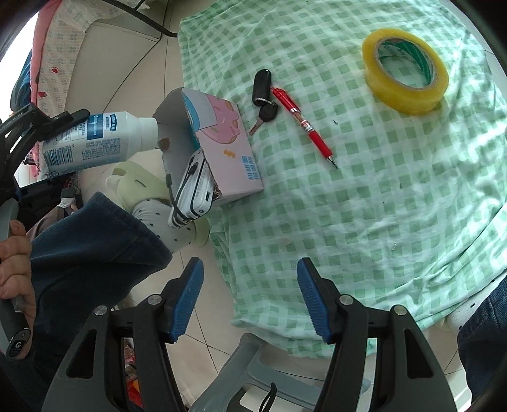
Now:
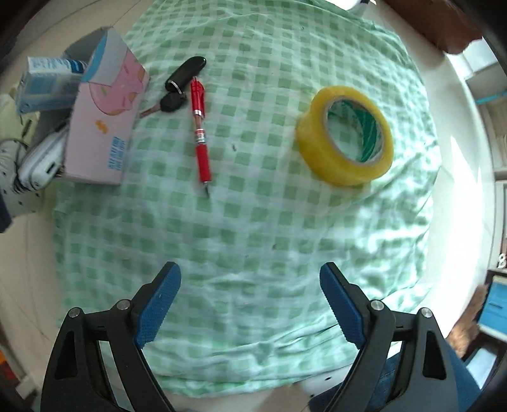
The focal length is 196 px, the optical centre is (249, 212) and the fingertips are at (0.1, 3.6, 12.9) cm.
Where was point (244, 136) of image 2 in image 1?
[337, 110]
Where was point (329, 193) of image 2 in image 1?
[419, 123]
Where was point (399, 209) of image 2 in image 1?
[478, 111]
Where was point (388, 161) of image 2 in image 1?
[444, 74]
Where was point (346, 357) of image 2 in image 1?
[484, 276]
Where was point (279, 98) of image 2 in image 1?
[340, 68]
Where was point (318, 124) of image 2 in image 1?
[379, 73]
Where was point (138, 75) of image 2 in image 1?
[228, 107]
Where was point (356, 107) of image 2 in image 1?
[395, 42]
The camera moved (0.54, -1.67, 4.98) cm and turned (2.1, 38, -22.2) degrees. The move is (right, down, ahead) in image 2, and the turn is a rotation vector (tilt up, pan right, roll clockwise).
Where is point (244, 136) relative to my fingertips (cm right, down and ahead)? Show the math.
In image 1: (337, 110)
Lens distortion: too large to triangulate
Depth by eye ≈ 20.5 cm
Right of the camera ≈ -0.6 cm
Down from the camera ≈ -8.4 cm
From the fingertips = (right, down, depth) - fingertips = (-0.6, -8.4, 20.5) - (0.1, 3.6, 12.9) = (-0.7, -12.0, 7.6) cm
Between the fingers? no
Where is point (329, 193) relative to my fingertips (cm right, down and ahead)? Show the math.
In image 1: (419, 123)
Lens distortion: too large to triangulate
Depth by eye ≈ 21.7 cm
Right of the camera ≈ 9.4 cm
Down from the camera ≈ -2.3 cm
From the fingertips = (right, down, depth) - fingertips = (9.4, -2.3, 21.7) - (0.1, 3.6, 12.9) = (9.3, -5.9, 8.8) cm
Between the fingers? no
